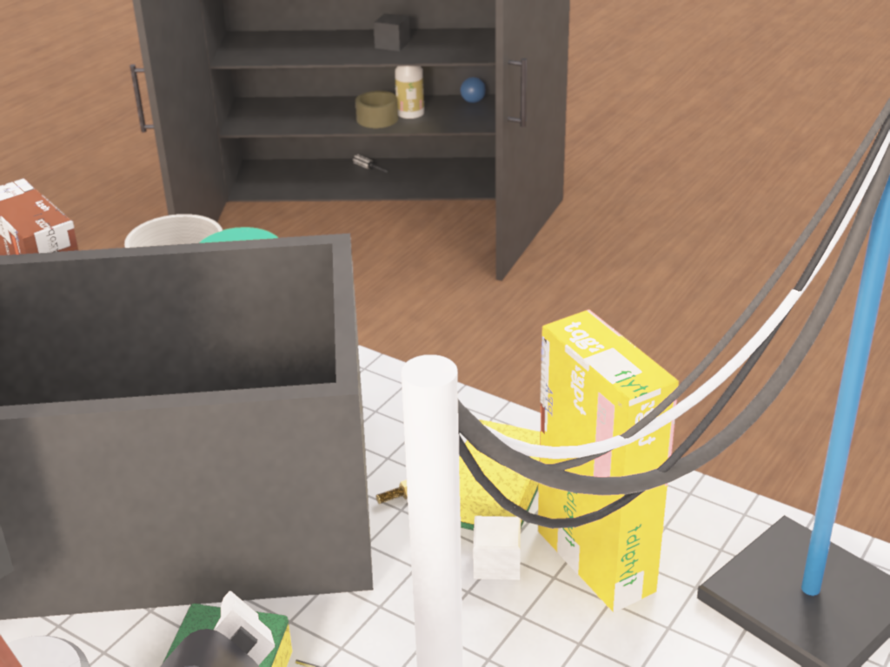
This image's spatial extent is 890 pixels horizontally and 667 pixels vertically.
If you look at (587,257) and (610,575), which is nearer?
(610,575)

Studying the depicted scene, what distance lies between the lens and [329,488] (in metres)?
0.812

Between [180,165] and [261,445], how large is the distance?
1809 millimetres

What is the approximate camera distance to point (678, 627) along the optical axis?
834 millimetres

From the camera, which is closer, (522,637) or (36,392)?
(522,637)

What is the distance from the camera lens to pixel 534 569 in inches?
34.68

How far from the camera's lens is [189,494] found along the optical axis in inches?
31.69

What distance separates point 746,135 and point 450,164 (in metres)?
0.745

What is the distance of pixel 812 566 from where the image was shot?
0.822 m

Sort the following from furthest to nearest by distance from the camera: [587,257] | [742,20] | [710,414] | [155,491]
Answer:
[742,20], [587,257], [155,491], [710,414]

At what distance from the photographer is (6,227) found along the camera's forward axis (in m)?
0.940

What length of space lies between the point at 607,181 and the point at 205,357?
2.071m

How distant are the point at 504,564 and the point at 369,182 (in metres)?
2.147

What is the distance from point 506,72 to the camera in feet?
7.644

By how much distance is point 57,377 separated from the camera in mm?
970

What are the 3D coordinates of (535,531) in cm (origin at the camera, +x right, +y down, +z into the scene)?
(6.6, 14.4, 91.3)

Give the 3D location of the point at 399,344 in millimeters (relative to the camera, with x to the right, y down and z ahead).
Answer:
(-87, 21, 2396)
